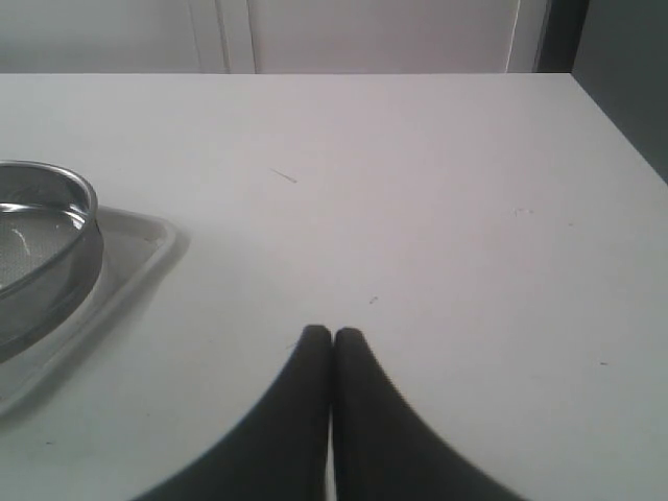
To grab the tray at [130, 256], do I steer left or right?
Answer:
left
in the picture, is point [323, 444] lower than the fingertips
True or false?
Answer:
True
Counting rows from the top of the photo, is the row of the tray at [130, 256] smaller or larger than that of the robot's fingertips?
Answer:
Smaller
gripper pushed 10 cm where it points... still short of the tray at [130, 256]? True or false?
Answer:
True
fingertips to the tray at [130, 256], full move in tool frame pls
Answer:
15.0 cm to the left, then 8.5 cm down, then 26.1 cm forward
